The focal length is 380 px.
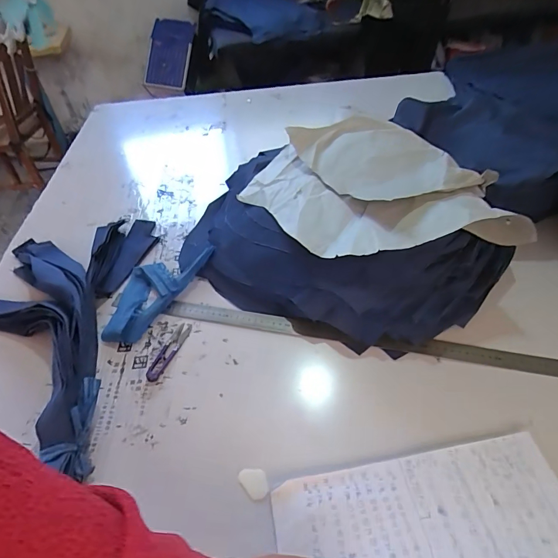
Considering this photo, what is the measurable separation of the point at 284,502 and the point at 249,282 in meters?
0.323

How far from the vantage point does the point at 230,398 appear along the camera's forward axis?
0.511 meters

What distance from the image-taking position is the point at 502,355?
52.8 centimetres

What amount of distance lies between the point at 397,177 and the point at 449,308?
10.20 inches

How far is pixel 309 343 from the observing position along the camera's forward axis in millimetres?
562

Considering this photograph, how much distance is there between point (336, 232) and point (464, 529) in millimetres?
386

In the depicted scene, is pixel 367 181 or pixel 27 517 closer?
pixel 27 517

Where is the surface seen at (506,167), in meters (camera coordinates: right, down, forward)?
(0.399, -0.196, 0.669)

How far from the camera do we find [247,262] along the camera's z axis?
2.111 feet

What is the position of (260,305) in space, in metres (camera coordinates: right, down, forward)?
(-0.029, 0.043, 0.609)

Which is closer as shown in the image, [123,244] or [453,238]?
[453,238]

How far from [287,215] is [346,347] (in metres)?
0.235

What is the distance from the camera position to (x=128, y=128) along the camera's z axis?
1346 millimetres

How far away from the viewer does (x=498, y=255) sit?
0.583 metres

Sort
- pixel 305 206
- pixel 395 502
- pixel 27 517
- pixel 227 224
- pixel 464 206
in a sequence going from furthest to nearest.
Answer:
pixel 227 224, pixel 305 206, pixel 464 206, pixel 395 502, pixel 27 517

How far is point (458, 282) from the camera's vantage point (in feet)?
1.764

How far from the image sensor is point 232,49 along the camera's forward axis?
2.125m

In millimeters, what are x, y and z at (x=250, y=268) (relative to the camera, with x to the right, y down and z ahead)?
(-47, -18, 632)

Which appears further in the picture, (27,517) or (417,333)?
(417,333)

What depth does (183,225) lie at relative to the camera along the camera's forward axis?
0.789m

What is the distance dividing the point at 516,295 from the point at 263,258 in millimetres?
433

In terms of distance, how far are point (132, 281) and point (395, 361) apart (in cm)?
46.1

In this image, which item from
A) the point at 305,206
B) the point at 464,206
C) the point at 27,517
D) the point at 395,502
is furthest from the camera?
the point at 305,206
